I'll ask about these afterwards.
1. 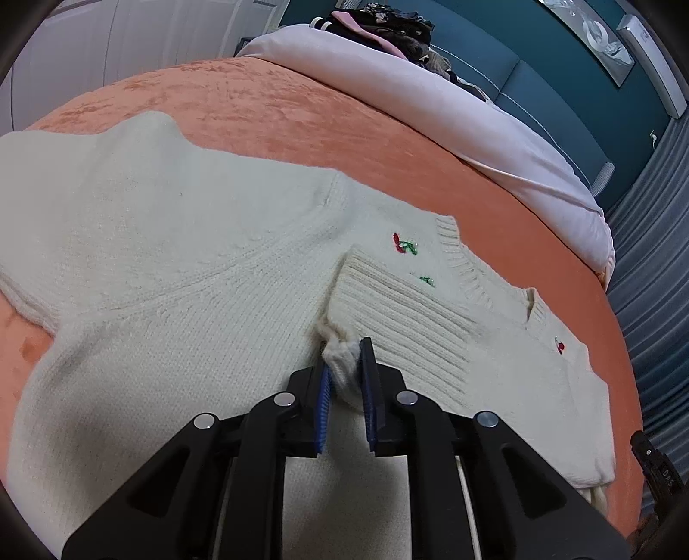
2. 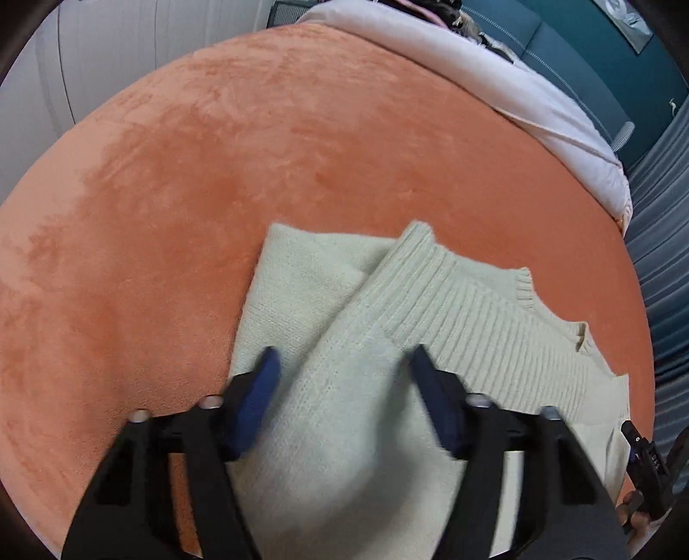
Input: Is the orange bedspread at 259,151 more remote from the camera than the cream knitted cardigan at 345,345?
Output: Yes
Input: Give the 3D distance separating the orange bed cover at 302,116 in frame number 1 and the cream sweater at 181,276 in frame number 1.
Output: 290 millimetres
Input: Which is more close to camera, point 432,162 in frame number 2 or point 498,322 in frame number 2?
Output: Point 498,322 in frame number 2
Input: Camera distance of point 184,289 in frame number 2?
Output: 128 millimetres
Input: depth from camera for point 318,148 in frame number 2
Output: 213 millimetres
